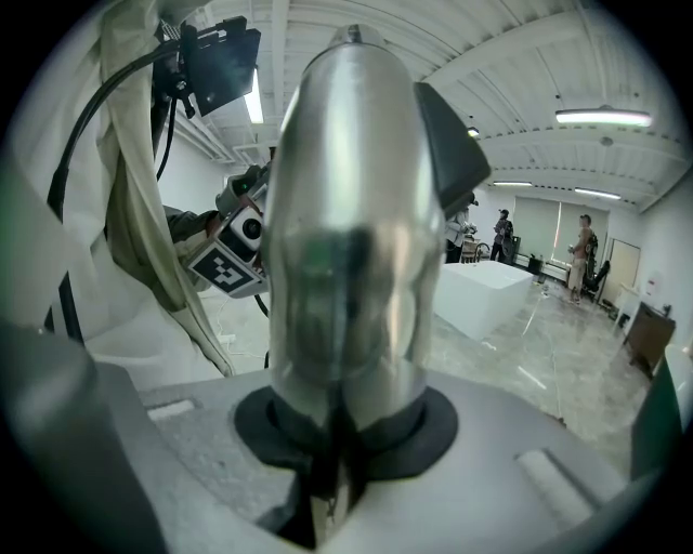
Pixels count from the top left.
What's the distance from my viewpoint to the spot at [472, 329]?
4.2 feet.
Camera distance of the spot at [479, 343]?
4.0 feet.
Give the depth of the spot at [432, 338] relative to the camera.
4.4 feet.
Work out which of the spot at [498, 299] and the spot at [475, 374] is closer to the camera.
The spot at [475, 374].
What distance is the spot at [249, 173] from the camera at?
0.5 feet.
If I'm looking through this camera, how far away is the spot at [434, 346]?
4.1 feet.
